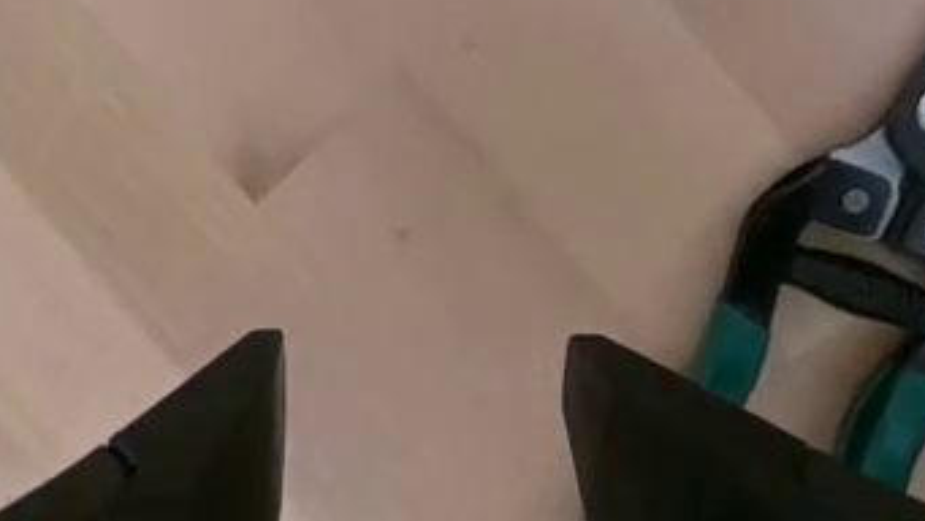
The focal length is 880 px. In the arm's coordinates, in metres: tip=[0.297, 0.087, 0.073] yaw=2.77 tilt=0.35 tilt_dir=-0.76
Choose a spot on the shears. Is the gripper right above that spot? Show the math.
Shears: at (874, 294)
Spot straight below the gripper: (530, 226)
Error right in the picture ≈ 0.064 m
Error up in the picture ≈ -0.007 m
Picture right, in the arm's axes = (cos(yaw), sin(yaw)) = (cos(2.77), sin(2.77)) = (-0.932, 0.363)
Picture up, in the arm's axes = (-sin(yaw), cos(yaw)) = (-0.363, -0.932)
Move = error right × picture right + error up × picture up = 0.064 × (-0.932, 0.363) + (-0.007) × (-0.363, -0.932) = (-0.057, 0.030) m
Target = tip + move = (0.297, 0.087) + (-0.057, 0.030) = (0.240, 0.117) m
Length of the move = √((-0.057)² + 0.030²) = 0.064 m
Lined up (within 0.02 m)? 0.064 ≥ 0.02, so no
